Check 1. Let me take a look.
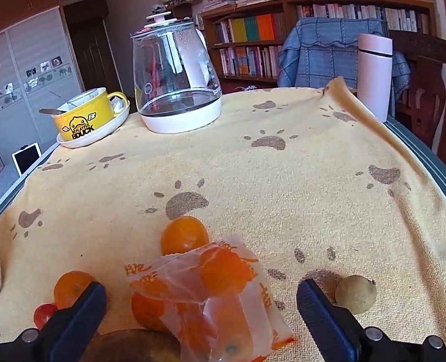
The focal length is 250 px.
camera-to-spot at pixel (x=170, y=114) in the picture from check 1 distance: 387 mm.
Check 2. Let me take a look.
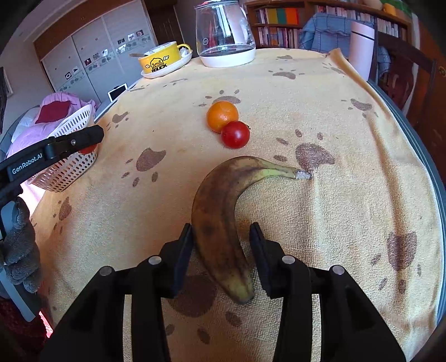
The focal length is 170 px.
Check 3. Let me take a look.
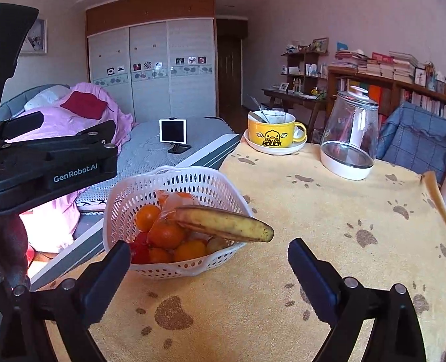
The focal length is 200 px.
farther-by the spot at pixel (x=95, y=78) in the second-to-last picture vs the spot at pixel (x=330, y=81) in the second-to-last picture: 1979 mm.
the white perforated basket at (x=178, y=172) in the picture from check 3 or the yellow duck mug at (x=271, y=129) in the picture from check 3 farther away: The yellow duck mug.
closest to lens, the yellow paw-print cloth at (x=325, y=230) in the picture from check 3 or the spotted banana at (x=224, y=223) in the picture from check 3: The spotted banana.
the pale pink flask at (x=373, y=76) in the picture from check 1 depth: 345 mm.
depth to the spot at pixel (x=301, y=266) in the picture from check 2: 70 mm.
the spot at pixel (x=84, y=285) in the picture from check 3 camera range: 60 mm.
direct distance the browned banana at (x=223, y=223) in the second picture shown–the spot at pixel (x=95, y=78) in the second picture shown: 3919 mm.
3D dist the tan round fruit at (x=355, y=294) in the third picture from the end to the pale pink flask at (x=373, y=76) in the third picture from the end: 378 mm.
